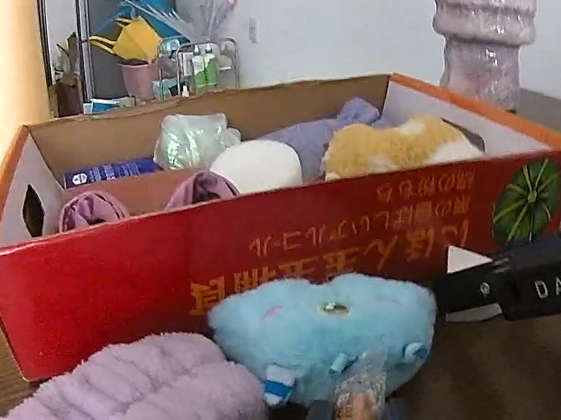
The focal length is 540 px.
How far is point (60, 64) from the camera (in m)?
3.52
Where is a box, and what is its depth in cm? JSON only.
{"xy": [74, 294], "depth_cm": 20.0}
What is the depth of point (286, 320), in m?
0.20
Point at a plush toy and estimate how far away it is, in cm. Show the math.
Pixel: (357, 151)
Edges: (325, 154), (463, 135)
Size in pixels = sqrt((463 - 325)^2 + (154 - 135)^2) = 139 px
Physical size ≈ 9.7 cm
Depth = focal length * physical size / size in pixels = 540 * 9.7 / 139 = 37.7 cm
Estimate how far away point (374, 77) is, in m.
0.47
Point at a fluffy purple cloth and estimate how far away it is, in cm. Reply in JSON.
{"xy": [174, 390], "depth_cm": 16.5}
